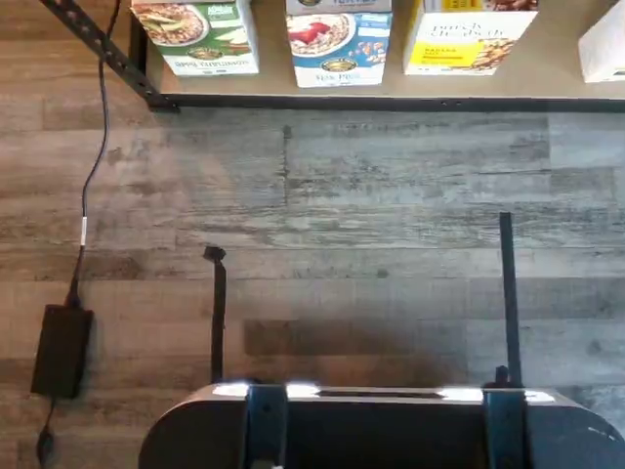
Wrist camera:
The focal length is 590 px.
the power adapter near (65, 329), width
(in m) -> roughly 0.074 m
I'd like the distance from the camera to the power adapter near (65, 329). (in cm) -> It's about 93.3 cm away.
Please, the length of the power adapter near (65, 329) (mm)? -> 145 mm end to end.
